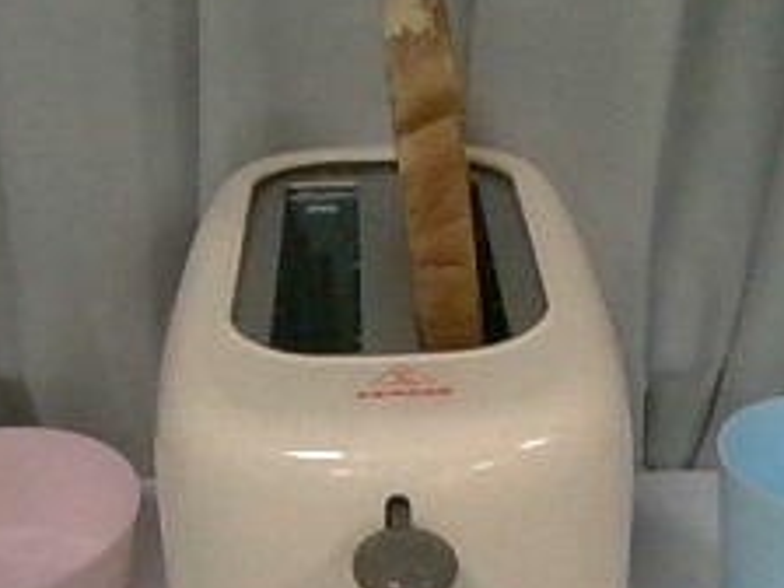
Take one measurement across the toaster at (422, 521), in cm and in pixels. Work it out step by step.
Real span ≈ 11.8 cm
Opposite edges: (162, 521), (628, 521)
Span in pixels = 628 - 162 = 466 px
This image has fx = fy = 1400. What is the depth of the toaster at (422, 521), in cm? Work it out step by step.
Depth = focal length * real span / span in pixels = 1400 * 11.8 / 466 = 35.5 cm
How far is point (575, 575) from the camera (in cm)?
34.9
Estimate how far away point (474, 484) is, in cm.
33.1
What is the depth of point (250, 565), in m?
0.342
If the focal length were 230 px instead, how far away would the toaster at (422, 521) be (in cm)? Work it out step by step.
Depth = focal length * real span / span in pixels = 230 * 11.8 / 466 = 5.8 cm
